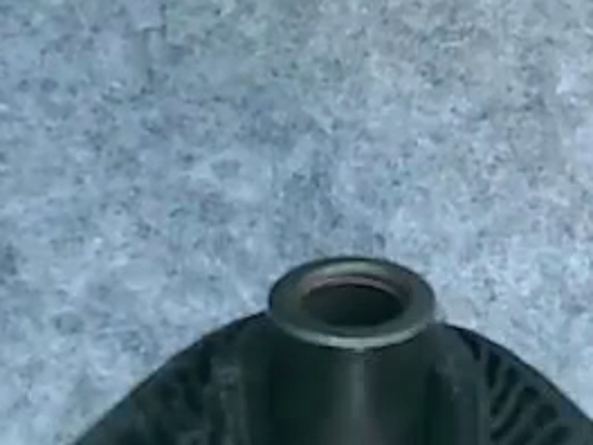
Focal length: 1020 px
[request] Who is nearer to the camera, the point at (526, 259) or the point at (396, 430)?
[reply] the point at (396, 430)
[request] Which object has the greater depth, the point at (362, 365) or the point at (254, 43)?
[reply] the point at (254, 43)
[request] Who is nearer to the camera, the point at (493, 113) or the point at (288, 441)?
[reply] the point at (288, 441)
[request] How far off is the point at (526, 259) from the point at (396, 430)?
[reply] 47 mm
[request] Find the distance between the point at (88, 14) and the camera.
[reply] 158 mm
